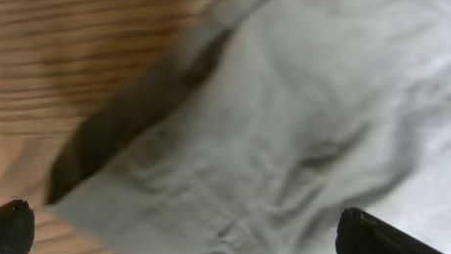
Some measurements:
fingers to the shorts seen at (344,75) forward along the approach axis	3.9 cm.
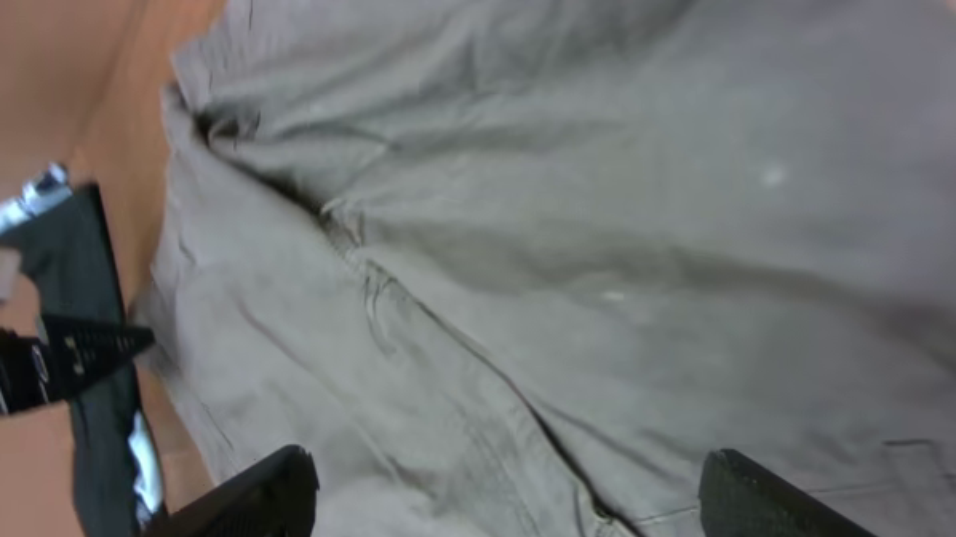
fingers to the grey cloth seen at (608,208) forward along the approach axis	14.0 cm.
